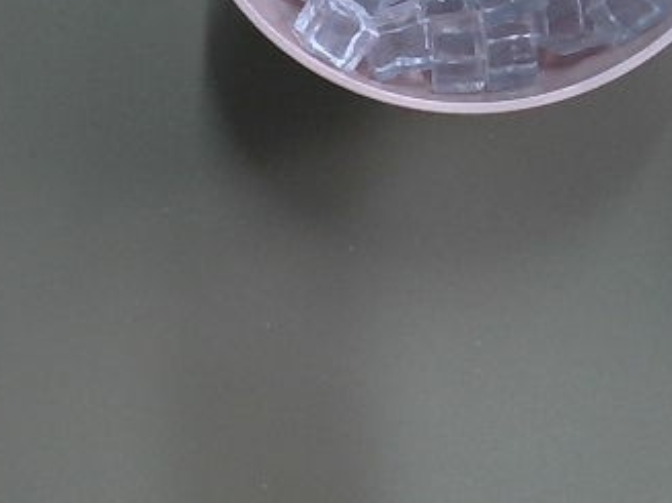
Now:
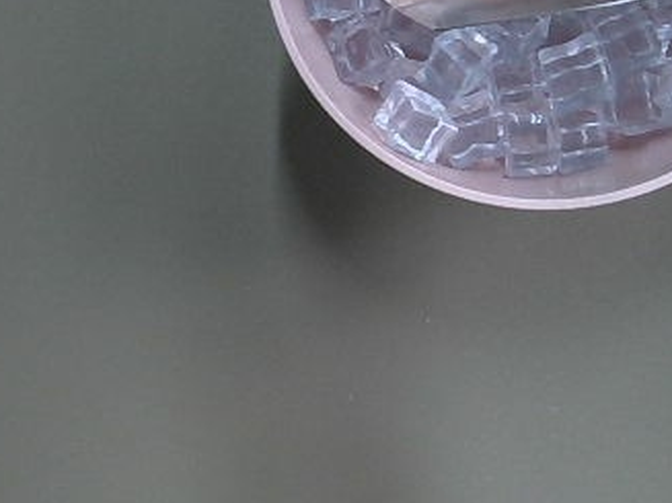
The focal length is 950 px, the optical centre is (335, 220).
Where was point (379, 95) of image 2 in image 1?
[303, 2]
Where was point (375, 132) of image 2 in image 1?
[293, 35]
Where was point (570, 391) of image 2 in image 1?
[497, 323]
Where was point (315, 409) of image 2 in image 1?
[234, 335]
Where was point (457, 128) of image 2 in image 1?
[379, 34]
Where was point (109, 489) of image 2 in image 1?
[18, 413]
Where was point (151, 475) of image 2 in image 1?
[61, 399]
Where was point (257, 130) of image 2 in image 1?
[184, 44]
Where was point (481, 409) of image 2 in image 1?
[405, 340]
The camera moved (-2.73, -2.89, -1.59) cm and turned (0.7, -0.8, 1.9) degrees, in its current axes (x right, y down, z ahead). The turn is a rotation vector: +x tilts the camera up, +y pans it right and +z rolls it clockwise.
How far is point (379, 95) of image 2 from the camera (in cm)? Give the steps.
Match in image 1: (303, 2)
Lens distortion: small
Corrected for the turn = (303, 2) rotated by (-0.7, 0.8, -1.9) degrees = (309, 15)
Shift in y = 15 - 95 = -80 px
Pixels from centre = 15 - 220 = -205 px
Depth = (focal length · move down - pixels from centre · move ahead) / shift = (950 · (-2.89) - (-205) · (-1.59)) / (-80) = (-2745.5 - 325.95) / (-80) = -3071.45 / (-80) = 38.4 cm
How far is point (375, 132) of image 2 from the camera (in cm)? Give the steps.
Match in image 1: (293, 35)
Lens distortion: small
Corrected for the turn = (293, 35) rotated by (-0.7, 0.8, -1.9) degrees = (300, 48)
Shift in y = 48 - 132 = -84 px
Pixels from centre = 48 - 220 = -172 px
Depth = (focal length · move down - pixels from centre · move ahead) / shift = (950 · (-2.89) - (-172) · (-1.59)) / (-84) = (-2745.5 - 273.48) / (-84) = -3018.98 / (-84) = 35.9 cm
